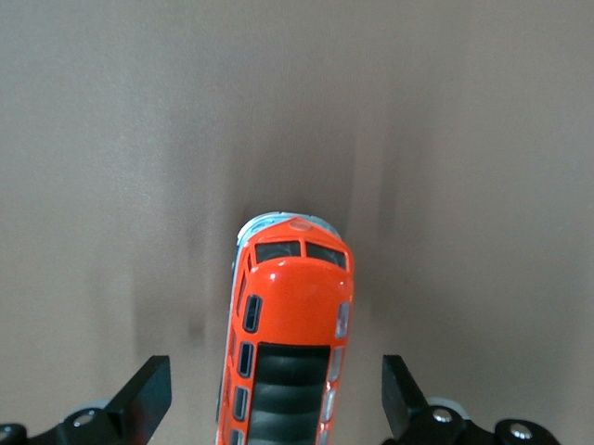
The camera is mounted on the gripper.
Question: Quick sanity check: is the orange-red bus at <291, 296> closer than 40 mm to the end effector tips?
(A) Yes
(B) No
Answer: B

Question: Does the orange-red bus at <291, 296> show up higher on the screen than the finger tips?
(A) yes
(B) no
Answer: A

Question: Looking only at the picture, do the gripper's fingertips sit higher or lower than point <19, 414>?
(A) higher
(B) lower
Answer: A

